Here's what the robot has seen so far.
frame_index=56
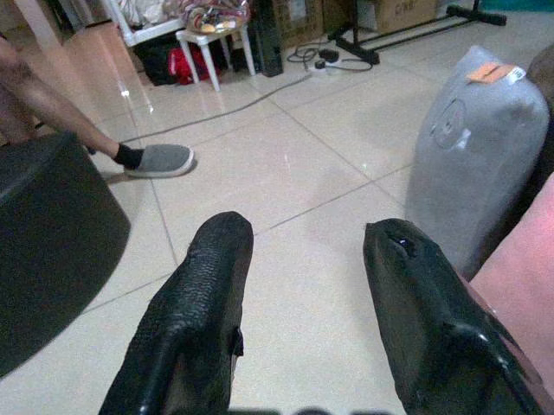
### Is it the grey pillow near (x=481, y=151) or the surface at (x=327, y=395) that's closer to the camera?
The nearer one is the grey pillow near (x=481, y=151).

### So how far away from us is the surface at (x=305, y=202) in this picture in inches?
I'd estimate 38.9 inches.

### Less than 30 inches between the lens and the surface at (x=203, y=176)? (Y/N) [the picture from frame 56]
N

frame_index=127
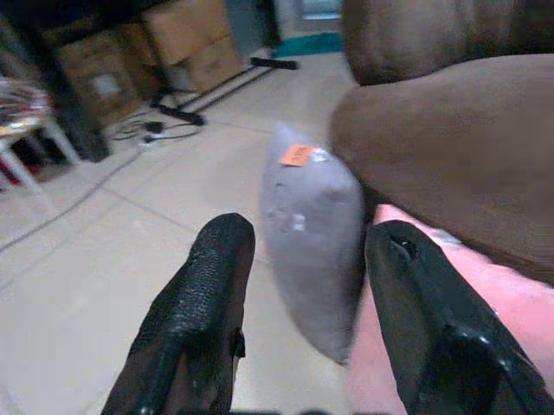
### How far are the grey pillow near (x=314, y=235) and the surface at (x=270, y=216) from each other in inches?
About 3.8 inches apart.

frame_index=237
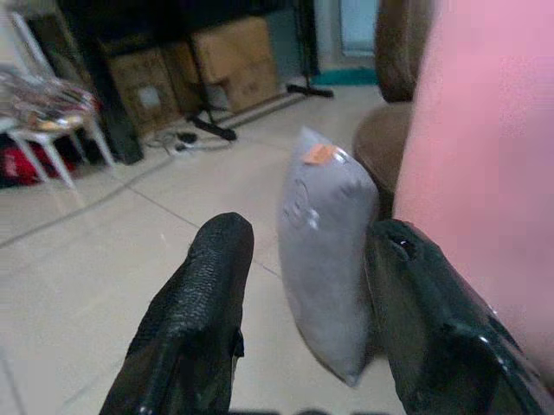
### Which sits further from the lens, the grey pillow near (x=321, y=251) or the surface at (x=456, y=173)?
The grey pillow near (x=321, y=251), it's more distant.

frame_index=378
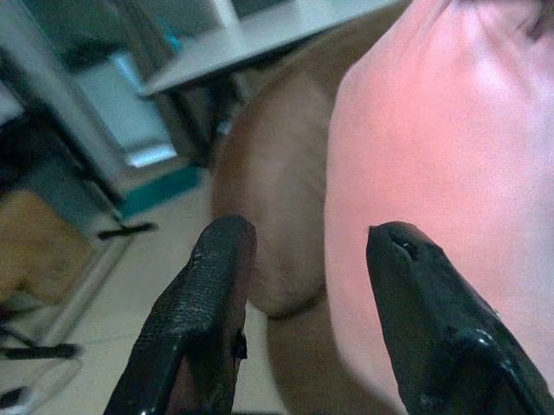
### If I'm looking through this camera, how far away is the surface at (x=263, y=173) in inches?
I'd say 23.0 inches.

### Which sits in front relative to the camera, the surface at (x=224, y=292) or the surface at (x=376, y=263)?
The surface at (x=224, y=292), by the look of it.

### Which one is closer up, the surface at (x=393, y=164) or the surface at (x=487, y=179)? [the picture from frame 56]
The surface at (x=487, y=179) is closer.

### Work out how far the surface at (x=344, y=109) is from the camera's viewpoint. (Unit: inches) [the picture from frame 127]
Estimated at 25.9 inches.

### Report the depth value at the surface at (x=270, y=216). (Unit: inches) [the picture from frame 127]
22.9 inches from the camera.

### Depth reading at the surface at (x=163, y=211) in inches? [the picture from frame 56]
42.1 inches or so.

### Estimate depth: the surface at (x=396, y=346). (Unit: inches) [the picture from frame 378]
It's 3.1 inches away.

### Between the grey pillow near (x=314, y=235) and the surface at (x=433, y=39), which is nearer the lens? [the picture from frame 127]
The grey pillow near (x=314, y=235) sits closer.

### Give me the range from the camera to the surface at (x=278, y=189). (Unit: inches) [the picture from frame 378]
About 23.2 inches from the camera.

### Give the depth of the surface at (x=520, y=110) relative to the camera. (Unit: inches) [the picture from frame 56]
Looks like 17.4 inches.

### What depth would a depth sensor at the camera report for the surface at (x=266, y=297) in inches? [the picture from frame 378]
23.0 inches or so.

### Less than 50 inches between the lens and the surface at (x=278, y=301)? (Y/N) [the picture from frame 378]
Y

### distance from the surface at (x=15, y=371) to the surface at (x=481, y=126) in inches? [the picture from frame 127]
approx 42.7 inches

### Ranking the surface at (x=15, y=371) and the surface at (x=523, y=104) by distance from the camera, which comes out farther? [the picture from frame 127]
That's the surface at (x=15, y=371).

